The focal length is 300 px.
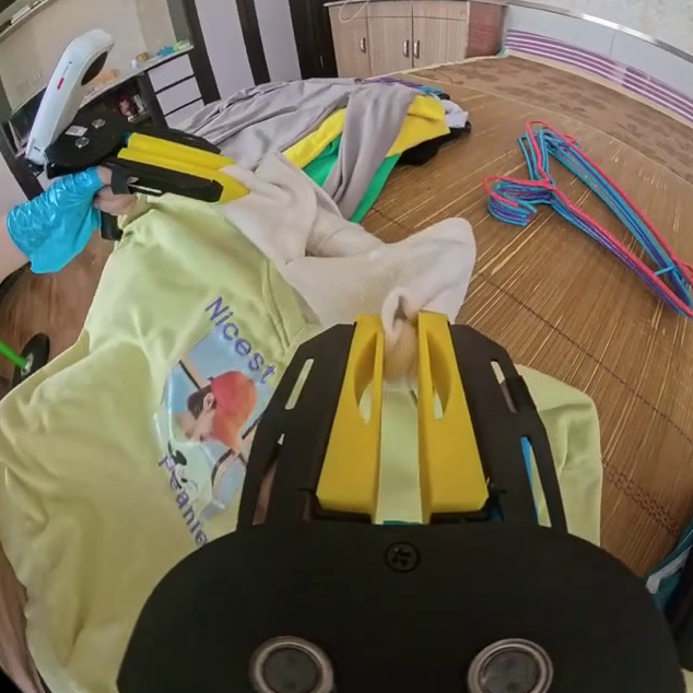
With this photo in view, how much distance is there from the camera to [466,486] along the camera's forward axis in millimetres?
61

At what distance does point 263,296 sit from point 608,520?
0.397 m

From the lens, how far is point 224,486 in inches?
10.17

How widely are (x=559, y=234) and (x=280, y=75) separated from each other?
345.7 cm

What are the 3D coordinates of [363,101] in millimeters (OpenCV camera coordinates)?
(12, -412, 415)

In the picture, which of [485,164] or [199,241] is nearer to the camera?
[199,241]

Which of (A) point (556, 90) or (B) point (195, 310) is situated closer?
(B) point (195, 310)

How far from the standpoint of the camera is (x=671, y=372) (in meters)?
0.232

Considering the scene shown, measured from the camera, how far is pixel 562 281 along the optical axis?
319mm

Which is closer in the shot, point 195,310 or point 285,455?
point 285,455

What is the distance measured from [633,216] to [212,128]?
92.5 centimetres

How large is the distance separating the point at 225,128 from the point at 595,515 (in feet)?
3.067

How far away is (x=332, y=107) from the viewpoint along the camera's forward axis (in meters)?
0.432

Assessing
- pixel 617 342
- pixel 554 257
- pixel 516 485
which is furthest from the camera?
pixel 554 257

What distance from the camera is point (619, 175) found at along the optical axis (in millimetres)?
425

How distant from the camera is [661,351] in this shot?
0.809ft

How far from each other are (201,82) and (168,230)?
3047 millimetres

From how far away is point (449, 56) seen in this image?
1.168 m

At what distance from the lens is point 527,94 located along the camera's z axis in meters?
0.720

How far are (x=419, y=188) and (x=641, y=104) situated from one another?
1663 mm

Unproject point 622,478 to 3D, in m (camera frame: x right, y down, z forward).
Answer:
(0.257, 0.138, 0.201)

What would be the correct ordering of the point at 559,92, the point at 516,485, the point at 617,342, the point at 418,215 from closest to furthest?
the point at 516,485, the point at 617,342, the point at 418,215, the point at 559,92

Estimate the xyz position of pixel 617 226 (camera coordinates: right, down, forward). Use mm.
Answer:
(450, -197, 352)
